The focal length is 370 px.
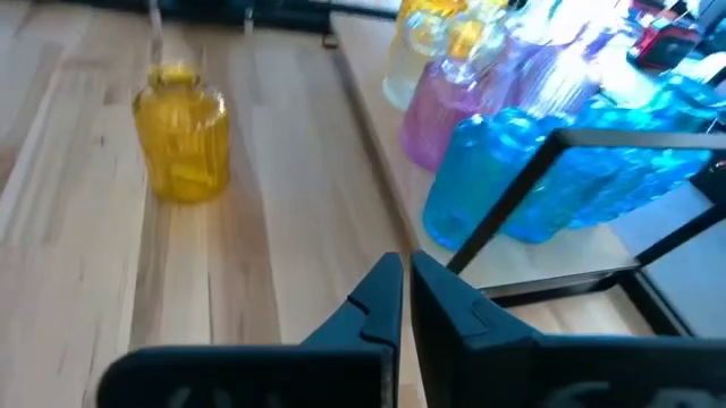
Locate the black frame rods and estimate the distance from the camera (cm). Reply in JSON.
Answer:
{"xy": [505, 205], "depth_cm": 17.8}

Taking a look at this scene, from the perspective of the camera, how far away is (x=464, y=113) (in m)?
0.280

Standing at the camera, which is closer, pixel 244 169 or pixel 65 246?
pixel 65 246

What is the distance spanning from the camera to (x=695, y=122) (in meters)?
0.237

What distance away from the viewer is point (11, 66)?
33.7 cm

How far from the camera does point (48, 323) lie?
0.214m

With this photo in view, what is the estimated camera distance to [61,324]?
216 millimetres

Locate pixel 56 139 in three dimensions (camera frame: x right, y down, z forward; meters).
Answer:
(-0.256, -0.053, 0.297)

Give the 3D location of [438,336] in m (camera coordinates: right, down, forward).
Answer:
(0.013, 0.025, 0.071)

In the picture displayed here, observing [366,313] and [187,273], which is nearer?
[366,313]

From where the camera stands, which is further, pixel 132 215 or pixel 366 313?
pixel 132 215

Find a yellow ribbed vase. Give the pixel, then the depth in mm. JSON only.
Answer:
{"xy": [182, 135], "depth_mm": 248}

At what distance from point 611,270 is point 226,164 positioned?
0.330 meters

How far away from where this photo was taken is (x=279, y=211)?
1.019ft

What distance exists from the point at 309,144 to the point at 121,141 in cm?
16.3

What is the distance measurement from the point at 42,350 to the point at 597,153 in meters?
0.353

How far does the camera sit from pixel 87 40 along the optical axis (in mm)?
389

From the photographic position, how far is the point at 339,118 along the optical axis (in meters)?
0.414

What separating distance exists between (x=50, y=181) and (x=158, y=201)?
76 mm
